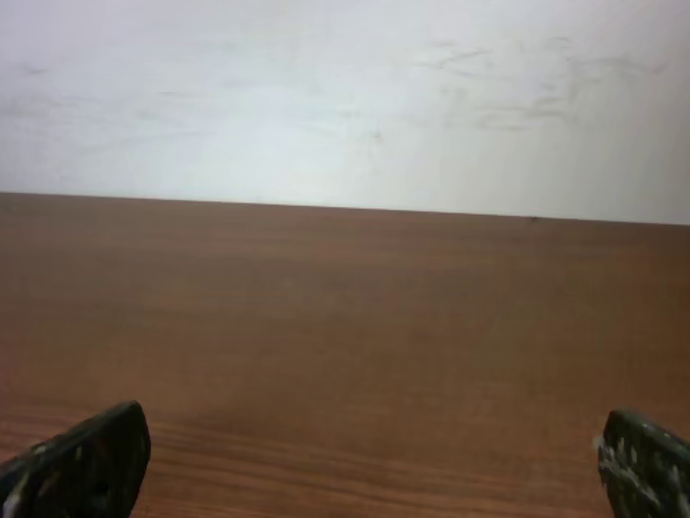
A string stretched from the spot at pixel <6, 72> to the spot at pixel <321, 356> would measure 600 mm.
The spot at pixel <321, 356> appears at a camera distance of 378 mm.
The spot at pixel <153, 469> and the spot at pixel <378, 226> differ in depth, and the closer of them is the spot at pixel <153, 469>.
